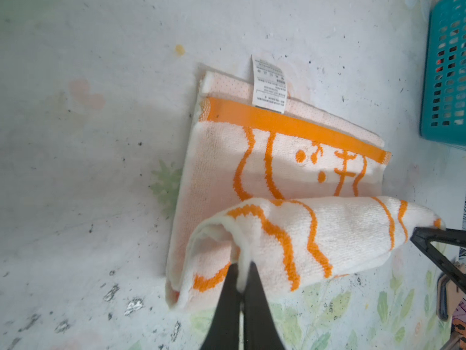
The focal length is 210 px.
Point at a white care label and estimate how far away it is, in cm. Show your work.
Position in the image: (269, 84)
Edge pixels: (269, 62), (269, 110)
Apparent span = 110 − 62 = 48 px
Physical span ≈ 3.8 cm
Distance = focal length × physical span / apparent span = 210 × 3.8 / 48 = 16.6 cm
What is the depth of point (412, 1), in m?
0.288
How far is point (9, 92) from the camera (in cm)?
9.5
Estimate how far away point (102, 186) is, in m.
0.116
